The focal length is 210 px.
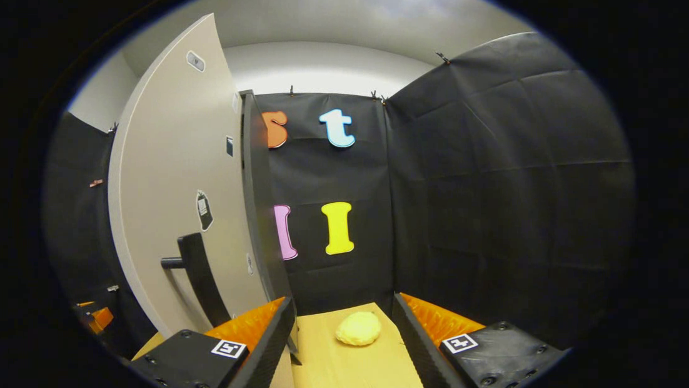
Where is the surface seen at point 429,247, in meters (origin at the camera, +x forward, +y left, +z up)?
(0.909, -0.425, -0.295)

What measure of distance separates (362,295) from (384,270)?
0.22 m

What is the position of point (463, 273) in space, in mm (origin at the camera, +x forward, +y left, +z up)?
(707, -527, -380)

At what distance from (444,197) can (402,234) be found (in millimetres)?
370

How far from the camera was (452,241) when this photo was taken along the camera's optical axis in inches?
30.91

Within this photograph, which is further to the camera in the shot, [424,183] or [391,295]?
[391,295]

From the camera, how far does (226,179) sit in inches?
12.52

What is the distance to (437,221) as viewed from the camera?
0.87m

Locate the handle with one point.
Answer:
(201,278)

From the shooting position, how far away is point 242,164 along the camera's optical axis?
0.42 meters

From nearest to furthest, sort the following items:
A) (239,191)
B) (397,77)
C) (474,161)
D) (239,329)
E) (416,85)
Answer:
1. (239,329)
2. (239,191)
3. (474,161)
4. (416,85)
5. (397,77)

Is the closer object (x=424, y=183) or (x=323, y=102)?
(x=424, y=183)

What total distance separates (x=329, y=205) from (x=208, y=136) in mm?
833

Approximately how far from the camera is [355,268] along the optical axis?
1068 millimetres

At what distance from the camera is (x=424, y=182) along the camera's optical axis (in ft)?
3.11

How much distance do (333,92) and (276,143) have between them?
57.3cm

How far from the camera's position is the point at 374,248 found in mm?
1114

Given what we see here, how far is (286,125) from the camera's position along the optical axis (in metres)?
1.02
